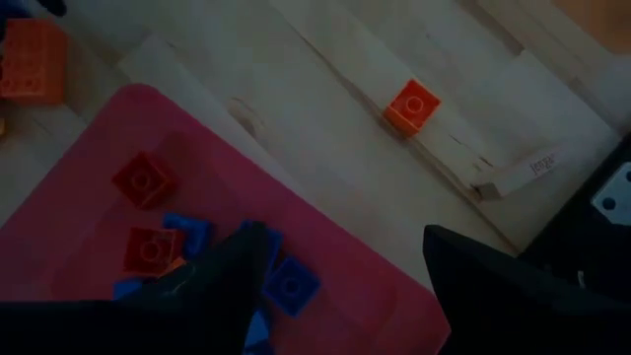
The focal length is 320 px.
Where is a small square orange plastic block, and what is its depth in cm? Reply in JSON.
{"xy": [412, 106], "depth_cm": 25.5}
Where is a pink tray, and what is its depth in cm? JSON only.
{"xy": [373, 314], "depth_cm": 25.4}
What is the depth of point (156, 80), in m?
0.27
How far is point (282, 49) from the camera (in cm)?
27.6
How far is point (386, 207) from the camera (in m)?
0.27
